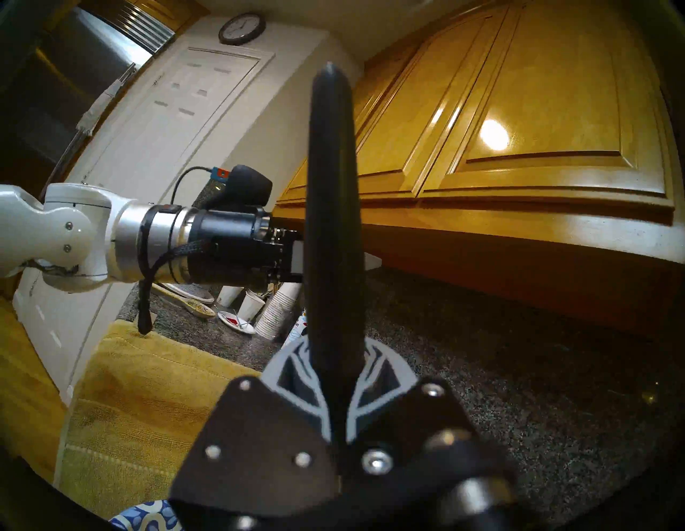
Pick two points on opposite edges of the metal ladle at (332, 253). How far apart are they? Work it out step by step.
Actual size ≈ 1.9 cm
Opposite edges: (304, 255), (363, 251)
Size in pixels = √((363 − 304)² + (255 − 251)²) = 59 px
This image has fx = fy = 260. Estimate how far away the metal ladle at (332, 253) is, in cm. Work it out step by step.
Depth = focal length × actual size ÷ size in pixels = 260 × 1.9 ÷ 59 = 8.4 cm
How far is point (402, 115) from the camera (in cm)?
73.6
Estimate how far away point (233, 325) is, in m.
0.892
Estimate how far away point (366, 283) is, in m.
0.950
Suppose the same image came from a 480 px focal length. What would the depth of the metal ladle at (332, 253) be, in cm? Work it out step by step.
Depth = focal length × actual size ÷ size in pixels = 480 × 1.9 ÷ 59 = 15.5 cm
